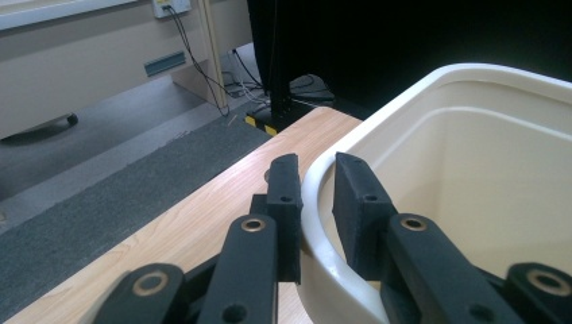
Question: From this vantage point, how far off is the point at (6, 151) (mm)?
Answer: It's about 1501 millimetres away.

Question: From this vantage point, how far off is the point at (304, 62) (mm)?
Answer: It's about 1637 millimetres away.

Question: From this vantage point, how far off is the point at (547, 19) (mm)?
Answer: It's about 872 millimetres away.

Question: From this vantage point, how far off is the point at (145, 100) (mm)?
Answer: It's about 1851 millimetres away.

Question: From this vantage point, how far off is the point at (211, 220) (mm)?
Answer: It's about 460 millimetres away.

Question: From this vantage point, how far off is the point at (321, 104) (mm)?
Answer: It's about 1715 millimetres away.

